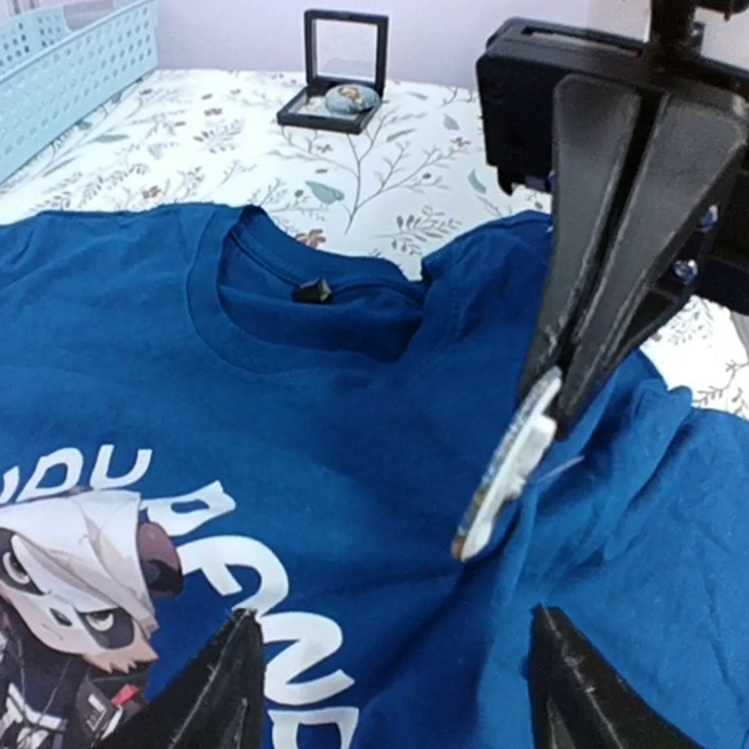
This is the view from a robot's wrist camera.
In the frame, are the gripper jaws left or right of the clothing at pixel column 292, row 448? right
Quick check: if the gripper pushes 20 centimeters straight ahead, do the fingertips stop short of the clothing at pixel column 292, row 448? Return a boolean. false
